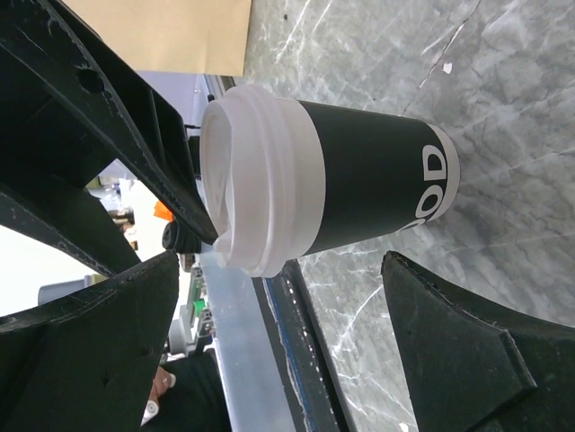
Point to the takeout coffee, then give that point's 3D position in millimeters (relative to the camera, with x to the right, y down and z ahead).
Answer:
[359, 180], at (28, -14, 151)

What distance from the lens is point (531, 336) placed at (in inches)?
2.39

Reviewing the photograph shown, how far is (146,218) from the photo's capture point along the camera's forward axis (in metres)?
2.553

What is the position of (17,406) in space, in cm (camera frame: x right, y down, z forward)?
(-5.1, 3.6, 6.5)

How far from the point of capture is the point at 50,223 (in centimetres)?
14.5

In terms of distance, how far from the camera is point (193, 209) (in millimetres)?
156

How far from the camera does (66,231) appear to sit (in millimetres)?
149

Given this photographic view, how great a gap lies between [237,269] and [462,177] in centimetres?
47.4

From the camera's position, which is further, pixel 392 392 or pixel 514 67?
pixel 392 392

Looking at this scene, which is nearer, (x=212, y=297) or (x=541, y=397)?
(x=541, y=397)

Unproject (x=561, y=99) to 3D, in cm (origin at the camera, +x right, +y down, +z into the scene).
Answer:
(11.2, -4.8, 14.6)

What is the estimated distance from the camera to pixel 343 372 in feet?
1.073

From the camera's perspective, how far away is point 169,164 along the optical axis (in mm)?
170

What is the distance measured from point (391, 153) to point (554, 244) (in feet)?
0.267

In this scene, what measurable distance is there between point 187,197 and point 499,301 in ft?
0.533

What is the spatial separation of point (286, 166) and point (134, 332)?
75 millimetres

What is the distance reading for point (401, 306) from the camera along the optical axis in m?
0.126

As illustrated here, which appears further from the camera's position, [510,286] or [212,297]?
[212,297]
